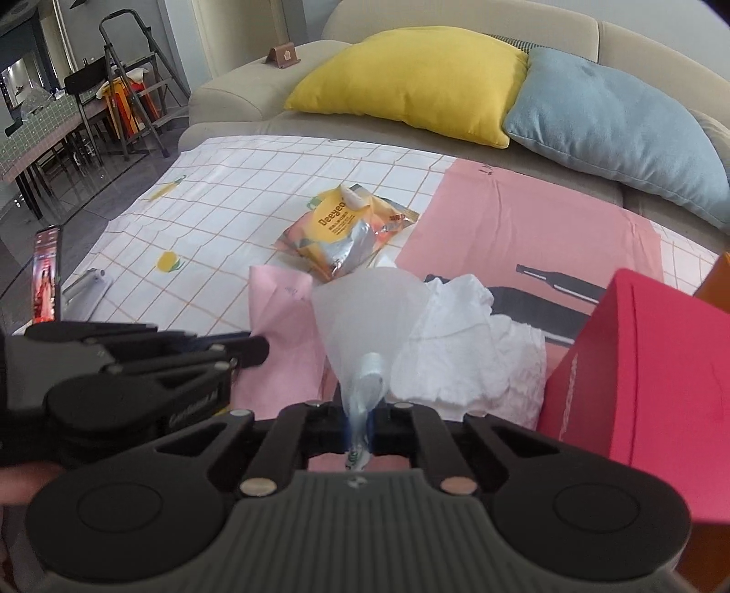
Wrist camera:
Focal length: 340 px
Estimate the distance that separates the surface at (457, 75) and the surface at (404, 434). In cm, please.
About 54.0 cm.
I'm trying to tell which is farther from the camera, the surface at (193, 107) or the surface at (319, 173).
It would be the surface at (193, 107).
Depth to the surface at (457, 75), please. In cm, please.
42.9 cm from the camera.
